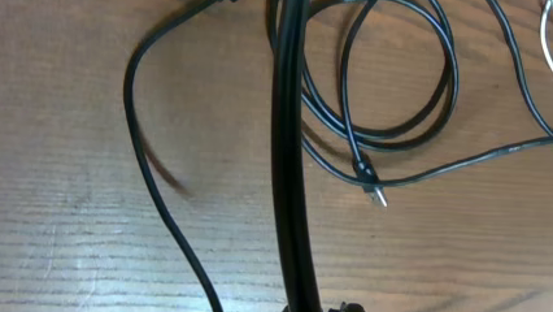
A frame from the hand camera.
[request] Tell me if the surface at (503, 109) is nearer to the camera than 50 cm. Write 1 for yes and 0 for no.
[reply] 1
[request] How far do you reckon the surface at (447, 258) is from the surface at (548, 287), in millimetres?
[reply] 113 mm
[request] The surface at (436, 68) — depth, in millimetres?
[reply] 287 mm
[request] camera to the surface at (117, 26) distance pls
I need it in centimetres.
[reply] 24.0 cm
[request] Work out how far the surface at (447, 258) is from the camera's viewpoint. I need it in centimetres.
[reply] 30.4 cm
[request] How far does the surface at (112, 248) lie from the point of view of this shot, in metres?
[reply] 0.249 m
